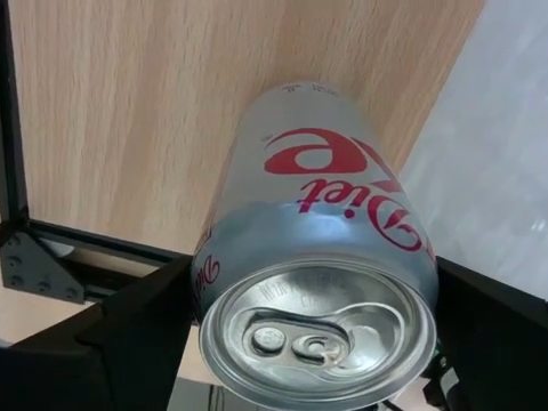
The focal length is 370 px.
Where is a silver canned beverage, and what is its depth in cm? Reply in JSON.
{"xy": [314, 277], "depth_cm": 7.9}
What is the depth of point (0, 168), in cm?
21.5
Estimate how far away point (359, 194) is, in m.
0.086
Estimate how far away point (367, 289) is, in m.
0.081
